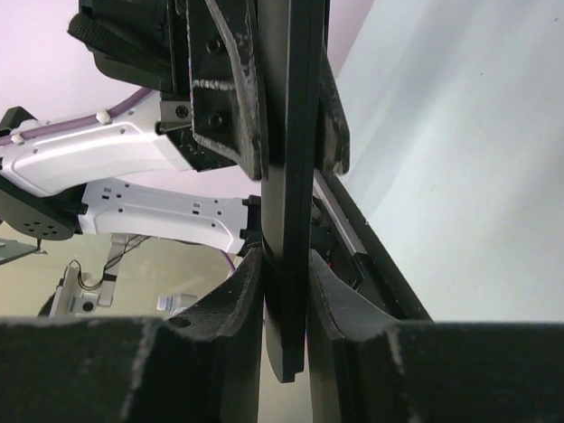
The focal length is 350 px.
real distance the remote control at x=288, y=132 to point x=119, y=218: 374mm
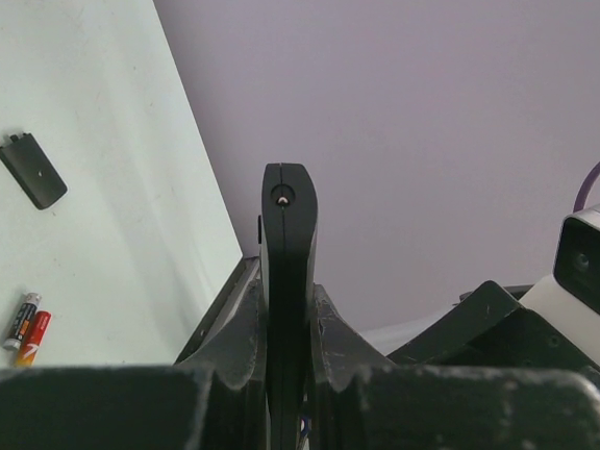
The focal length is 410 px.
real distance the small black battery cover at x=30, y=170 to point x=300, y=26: 504mm
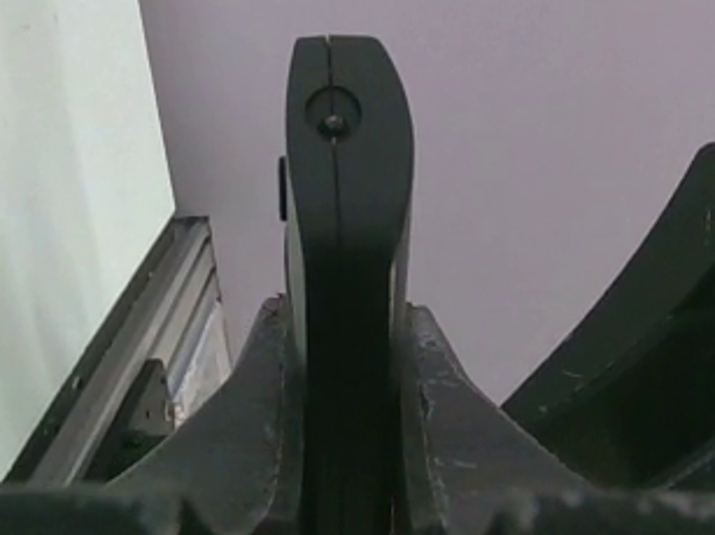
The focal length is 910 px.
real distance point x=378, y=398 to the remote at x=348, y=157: 26mm
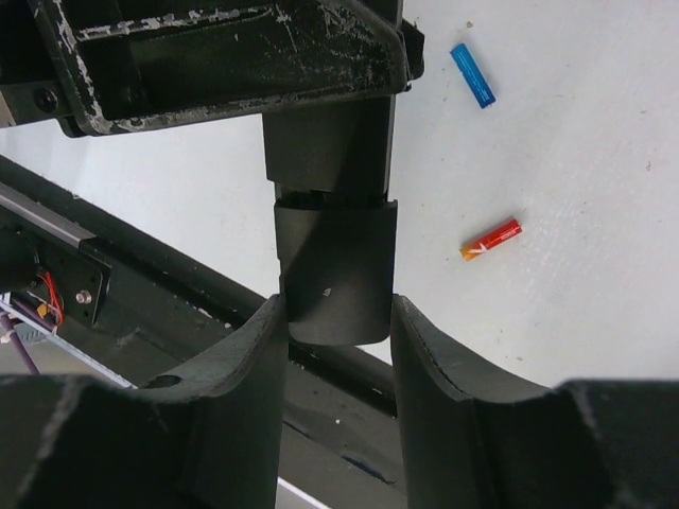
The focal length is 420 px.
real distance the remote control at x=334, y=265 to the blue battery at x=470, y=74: 195mm
